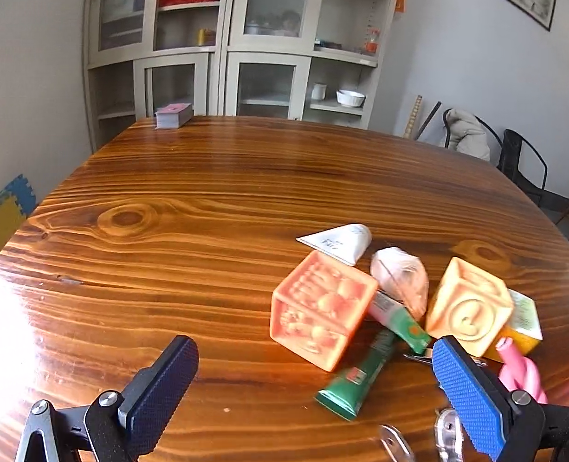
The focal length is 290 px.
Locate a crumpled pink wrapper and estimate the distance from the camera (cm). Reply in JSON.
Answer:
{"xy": [401, 279], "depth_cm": 20.4}

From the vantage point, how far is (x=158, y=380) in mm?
75

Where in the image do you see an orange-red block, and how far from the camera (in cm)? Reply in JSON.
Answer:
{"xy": [320, 309], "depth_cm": 16.4}

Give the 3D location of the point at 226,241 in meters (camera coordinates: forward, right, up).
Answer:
(0.283, -0.058, -0.010)

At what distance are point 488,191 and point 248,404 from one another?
0.584 meters

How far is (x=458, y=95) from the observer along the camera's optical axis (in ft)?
5.524

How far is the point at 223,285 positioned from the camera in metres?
0.238

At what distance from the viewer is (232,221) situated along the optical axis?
31.2 cm

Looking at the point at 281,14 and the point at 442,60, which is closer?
the point at 281,14

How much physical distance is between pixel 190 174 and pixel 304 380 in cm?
32.1

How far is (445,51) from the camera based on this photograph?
58.47 inches

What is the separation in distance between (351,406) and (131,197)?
34.4 cm

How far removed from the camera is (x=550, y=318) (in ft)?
0.724

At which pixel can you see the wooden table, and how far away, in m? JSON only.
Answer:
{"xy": [171, 216], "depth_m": 0.311}

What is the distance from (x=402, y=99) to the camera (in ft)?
5.703

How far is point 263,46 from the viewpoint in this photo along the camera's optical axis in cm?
123.4

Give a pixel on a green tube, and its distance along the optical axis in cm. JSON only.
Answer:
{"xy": [359, 381], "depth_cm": 16.2}

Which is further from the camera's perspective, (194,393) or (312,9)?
(312,9)

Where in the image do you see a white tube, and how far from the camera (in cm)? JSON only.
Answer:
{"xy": [338, 241], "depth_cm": 22.0}

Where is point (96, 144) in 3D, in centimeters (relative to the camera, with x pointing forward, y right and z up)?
(145.9, -118.4, 55.7)

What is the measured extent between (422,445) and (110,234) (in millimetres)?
347

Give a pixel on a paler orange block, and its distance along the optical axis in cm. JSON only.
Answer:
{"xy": [468, 309], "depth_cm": 17.3}

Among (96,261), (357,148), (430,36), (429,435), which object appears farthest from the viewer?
(430,36)
